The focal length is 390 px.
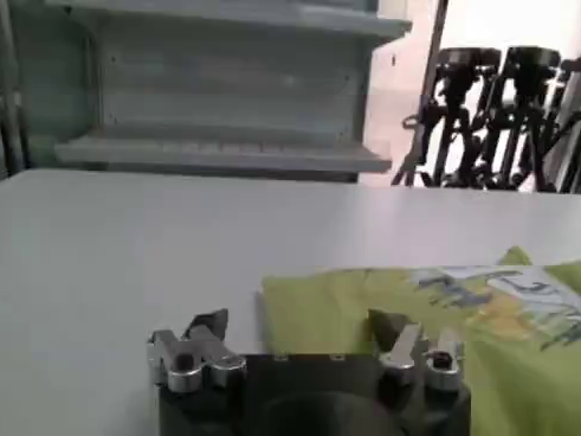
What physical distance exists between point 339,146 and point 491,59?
486 millimetres

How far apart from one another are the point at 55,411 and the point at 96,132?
45.73 inches

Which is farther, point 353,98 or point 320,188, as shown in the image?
point 353,98

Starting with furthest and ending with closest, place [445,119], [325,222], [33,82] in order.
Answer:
1. [445,119]
2. [33,82]
3. [325,222]

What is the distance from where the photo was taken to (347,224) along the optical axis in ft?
1.477

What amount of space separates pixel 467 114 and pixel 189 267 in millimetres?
1169

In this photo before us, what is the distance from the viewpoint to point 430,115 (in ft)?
4.371

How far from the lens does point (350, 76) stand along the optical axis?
1.379m

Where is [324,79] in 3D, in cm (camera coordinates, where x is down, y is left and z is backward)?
(-48.0, -11.8, -136.9)

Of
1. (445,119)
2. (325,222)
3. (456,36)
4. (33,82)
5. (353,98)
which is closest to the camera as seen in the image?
(325,222)

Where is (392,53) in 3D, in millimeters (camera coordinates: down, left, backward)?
(-590, -365, -1420)

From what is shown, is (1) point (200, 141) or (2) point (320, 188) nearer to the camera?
(2) point (320, 188)

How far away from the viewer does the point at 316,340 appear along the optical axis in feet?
0.754

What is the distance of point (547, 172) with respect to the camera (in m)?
1.539

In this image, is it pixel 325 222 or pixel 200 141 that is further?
pixel 200 141

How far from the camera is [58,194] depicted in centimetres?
46.0

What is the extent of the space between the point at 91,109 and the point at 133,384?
128.0cm

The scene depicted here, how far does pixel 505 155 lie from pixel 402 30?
1.979 feet

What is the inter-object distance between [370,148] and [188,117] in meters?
0.626

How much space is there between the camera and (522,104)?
1323mm

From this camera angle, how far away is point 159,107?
1.315 metres

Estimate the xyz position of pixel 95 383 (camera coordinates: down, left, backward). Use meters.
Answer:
(0.086, 0.102, -0.198)

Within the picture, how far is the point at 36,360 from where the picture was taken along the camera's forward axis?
208mm
